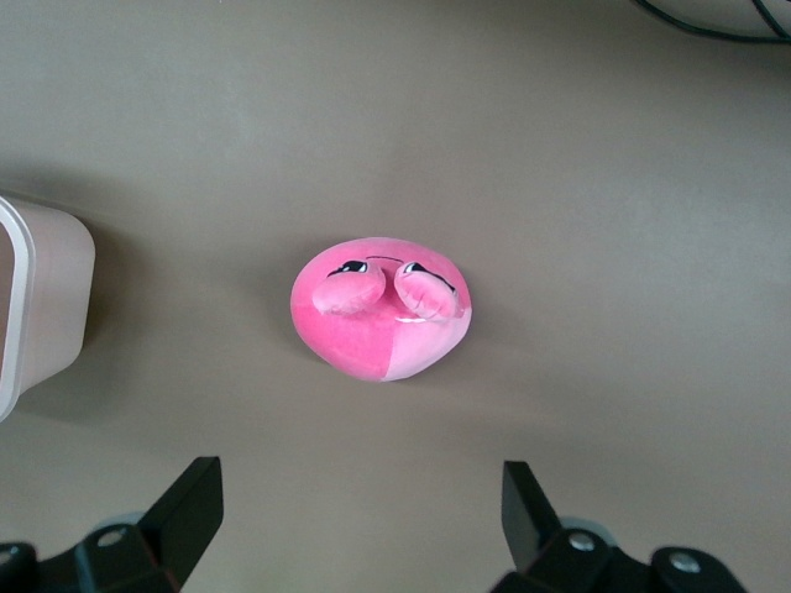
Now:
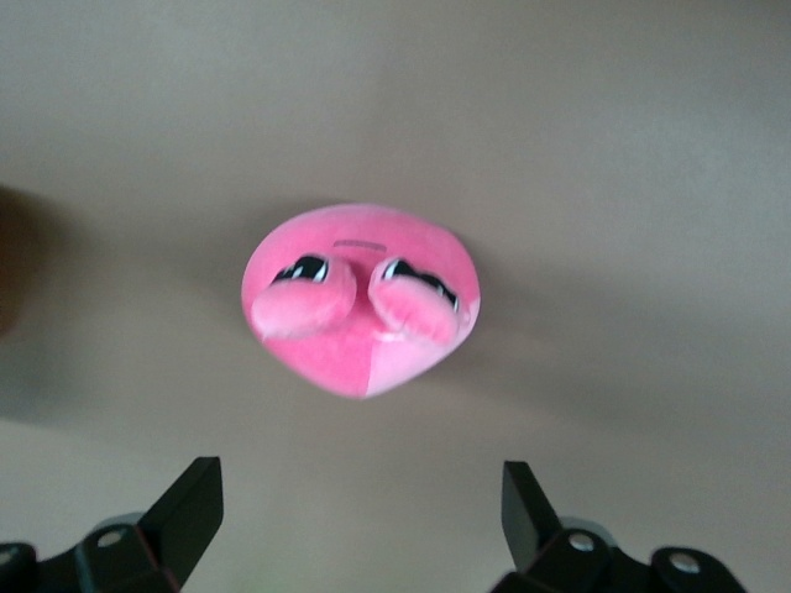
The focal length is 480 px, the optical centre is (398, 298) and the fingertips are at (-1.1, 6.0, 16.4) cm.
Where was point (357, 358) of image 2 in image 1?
[383, 338]
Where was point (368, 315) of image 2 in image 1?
[392, 305]
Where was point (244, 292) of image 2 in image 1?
[293, 299]
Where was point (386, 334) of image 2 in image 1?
[404, 318]
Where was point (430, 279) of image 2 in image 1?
[437, 276]
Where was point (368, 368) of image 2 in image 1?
[391, 346]
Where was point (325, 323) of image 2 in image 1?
[367, 298]
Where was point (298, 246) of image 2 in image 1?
[341, 258]
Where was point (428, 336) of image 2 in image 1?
[436, 310]
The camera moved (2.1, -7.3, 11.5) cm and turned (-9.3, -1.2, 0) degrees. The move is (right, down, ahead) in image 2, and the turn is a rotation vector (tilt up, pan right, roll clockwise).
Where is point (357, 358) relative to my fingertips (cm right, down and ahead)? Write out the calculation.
Match in image 1: (383, 338)
Lens distortion: small
Corrected for the turn = (383, 338) rotated by (9.3, 1.2, 0) degrees = (393, 260)
Shift in y = 260 - 358 = -98 px
Pixels from centre = 260 - 298 = -38 px
Depth = (focal length * move down - pixels from centre * move ahead) / shift = (480 * (-7.3) - (-38) * 11.5) / (-98) = (-3504 - (-437)) / (-98) = -3067 / (-98) = 31.3 cm
Right of the camera = (x - centre x) * depth / focal length = (357 - 398) * 31.3 / 480 = -2.7 cm
Down from the camera = (y - centre y) * depth / focal length = (358 - 298) * 31.3 / 480 = 3.9 cm
From the fingertips = (right, down, depth) - fingertips = (-2.7, 3.9, 31.3) - (-1.1, 6.0, 16.4) = (-1.6, -2.1, 14.9) cm
Between the fingers? no
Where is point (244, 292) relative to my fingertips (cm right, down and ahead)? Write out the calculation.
Match in image 1: (293, 299)
Lens distortion: small
Corrected for the turn = (293, 299) rotated by (9.3, 1.2, 0) degrees = (302, 221)
Shift in y = 221 - 292 = -71 px
Pixels from centre = 221 - 298 = -77 px
Depth = (focal length * move down - pixels from centre * move ahead) / shift = (480 * (-7.3) - (-77) * 11.5) / (-71) = (-3504 - (-885.5)) / (-71) = -2618.5 / (-71) = 36.9 cm
Right of the camera = (x - centre x) * depth / focal length = (244 - 398) * 36.9 / 480 = -11.8 cm
Down from the camera = (y - centre y) * depth / focal length = (292 - 298) * 36.9 / 480 = -0.5 cm
From the fingertips = (right, down, depth) - fingertips = (-11.8, -0.5, 36.9) - (-1.1, 6.0, 16.4) = (-10.7, -6.5, 20.5) cm
Between the fingers? no
